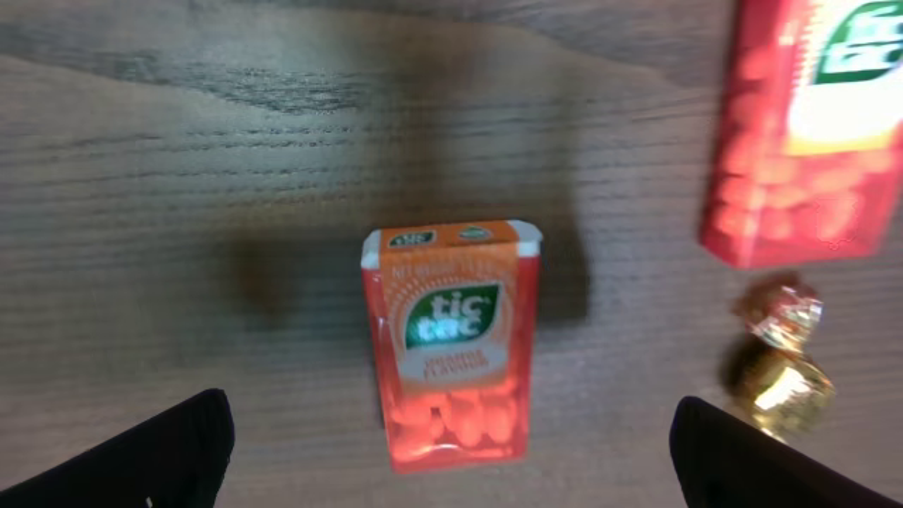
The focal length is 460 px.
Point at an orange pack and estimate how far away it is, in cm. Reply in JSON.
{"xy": [449, 273], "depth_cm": 9.8}
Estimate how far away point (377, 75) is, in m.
0.10
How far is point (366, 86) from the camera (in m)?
0.10
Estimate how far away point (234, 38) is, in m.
0.09
